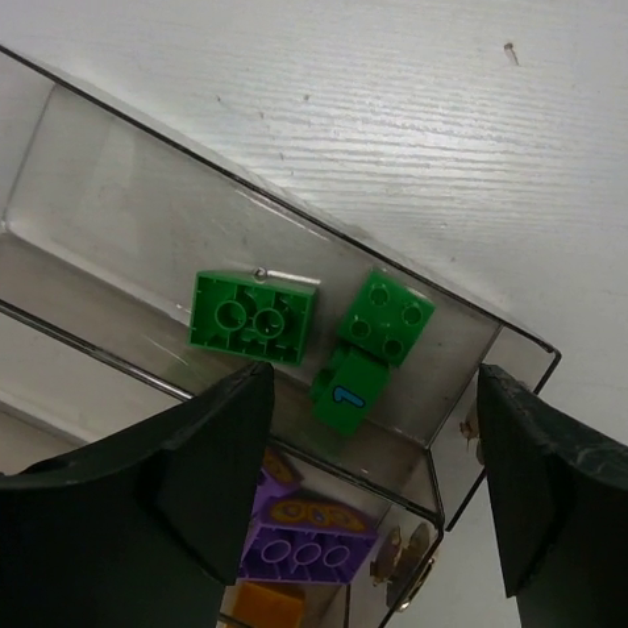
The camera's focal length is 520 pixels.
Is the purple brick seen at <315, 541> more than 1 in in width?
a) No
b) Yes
b

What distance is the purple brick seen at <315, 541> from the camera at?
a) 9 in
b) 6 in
a

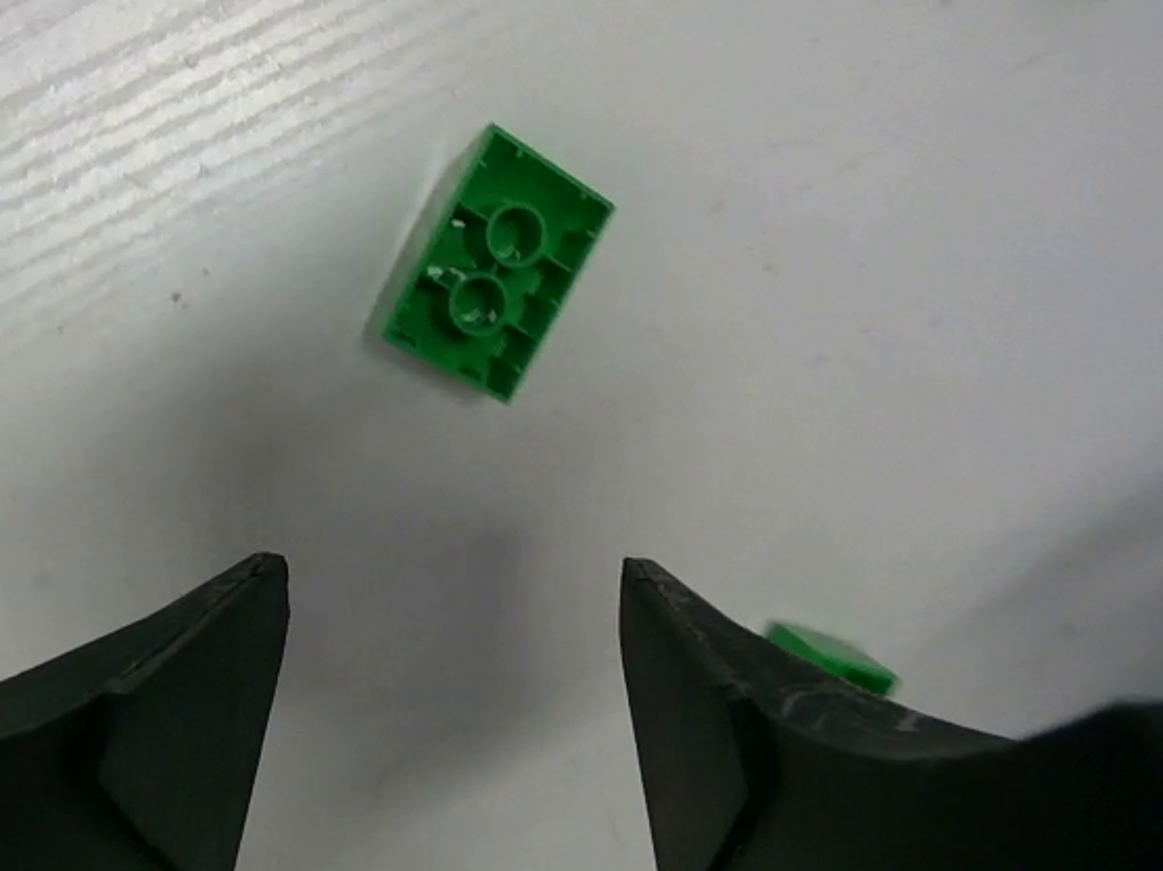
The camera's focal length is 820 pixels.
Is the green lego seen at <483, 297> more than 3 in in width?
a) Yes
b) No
b

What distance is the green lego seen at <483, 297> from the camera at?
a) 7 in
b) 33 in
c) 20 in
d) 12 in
a

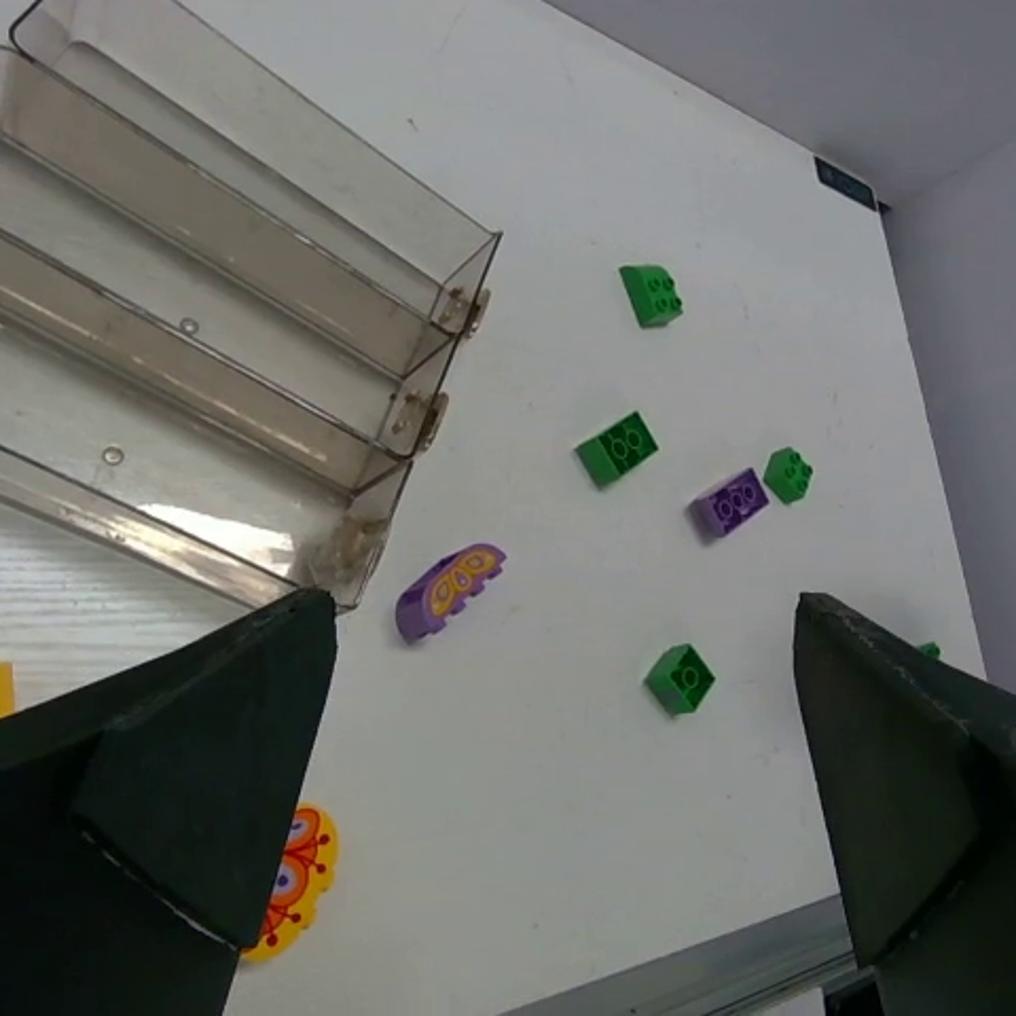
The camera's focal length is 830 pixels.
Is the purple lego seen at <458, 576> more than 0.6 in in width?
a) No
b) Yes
b

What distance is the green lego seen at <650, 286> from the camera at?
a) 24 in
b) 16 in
a

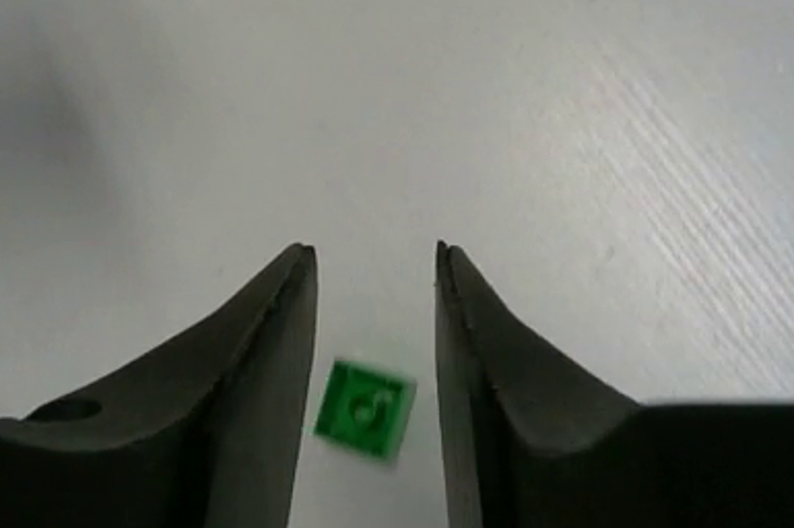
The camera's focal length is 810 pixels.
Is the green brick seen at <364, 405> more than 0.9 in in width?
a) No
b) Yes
b

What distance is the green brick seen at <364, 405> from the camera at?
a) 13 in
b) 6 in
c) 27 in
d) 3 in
a

